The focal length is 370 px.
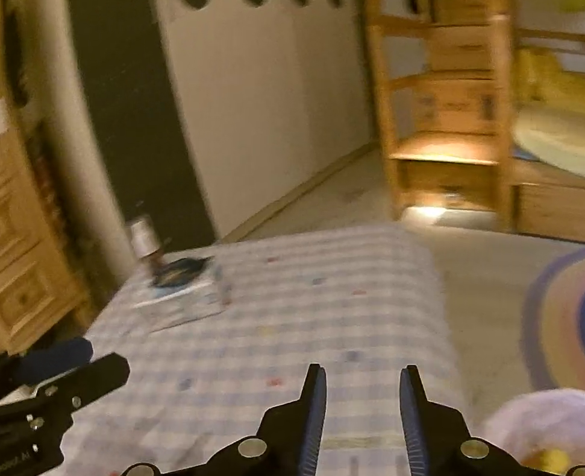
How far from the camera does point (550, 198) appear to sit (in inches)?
41.26

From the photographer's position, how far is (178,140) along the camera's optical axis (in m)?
1.353

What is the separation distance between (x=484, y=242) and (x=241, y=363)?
1.130 meters

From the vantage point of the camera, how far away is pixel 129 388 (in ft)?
1.129

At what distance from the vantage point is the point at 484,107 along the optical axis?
1379 millimetres

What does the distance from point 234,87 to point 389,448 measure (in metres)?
1.575

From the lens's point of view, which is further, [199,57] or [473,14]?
[473,14]

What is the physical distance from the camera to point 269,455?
0.074 meters

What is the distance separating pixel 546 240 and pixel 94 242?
69.86 inches

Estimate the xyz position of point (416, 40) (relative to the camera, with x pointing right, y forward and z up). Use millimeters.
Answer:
(825, 2360, 1483)

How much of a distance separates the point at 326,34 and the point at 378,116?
833 millimetres

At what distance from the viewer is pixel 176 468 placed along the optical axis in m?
0.244

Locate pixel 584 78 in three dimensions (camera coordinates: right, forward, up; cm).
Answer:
(169.3, 160.1, 107.4)

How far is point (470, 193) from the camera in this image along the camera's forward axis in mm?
1383

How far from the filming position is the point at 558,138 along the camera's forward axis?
968 millimetres

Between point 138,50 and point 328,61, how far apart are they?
49.05 inches

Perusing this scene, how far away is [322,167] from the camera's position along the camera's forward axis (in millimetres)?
2157

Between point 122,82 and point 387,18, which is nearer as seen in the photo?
point 122,82

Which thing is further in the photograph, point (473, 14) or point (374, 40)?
point (473, 14)

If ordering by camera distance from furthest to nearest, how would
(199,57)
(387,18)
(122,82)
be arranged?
(199,57) > (387,18) > (122,82)

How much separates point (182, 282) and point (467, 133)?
4.826 ft

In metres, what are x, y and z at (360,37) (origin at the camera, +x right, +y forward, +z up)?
(0.404, 2.297, 1.412)

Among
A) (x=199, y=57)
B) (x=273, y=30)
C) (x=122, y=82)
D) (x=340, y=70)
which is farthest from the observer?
(x=340, y=70)
